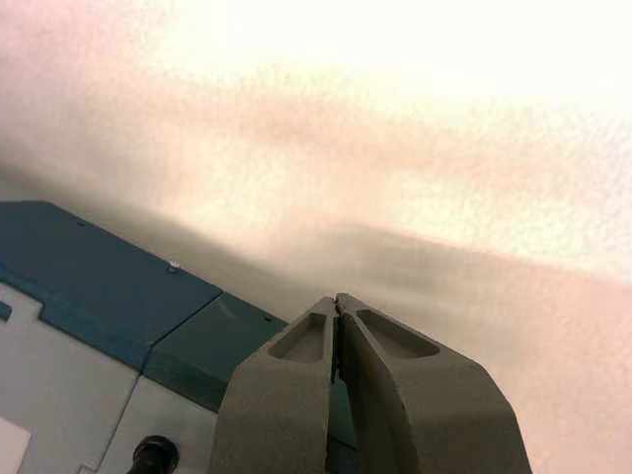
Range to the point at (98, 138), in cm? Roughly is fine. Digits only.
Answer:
21
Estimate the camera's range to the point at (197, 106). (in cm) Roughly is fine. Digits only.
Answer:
21
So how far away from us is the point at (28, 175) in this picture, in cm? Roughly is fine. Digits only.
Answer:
22
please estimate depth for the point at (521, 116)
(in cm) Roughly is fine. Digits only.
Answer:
20
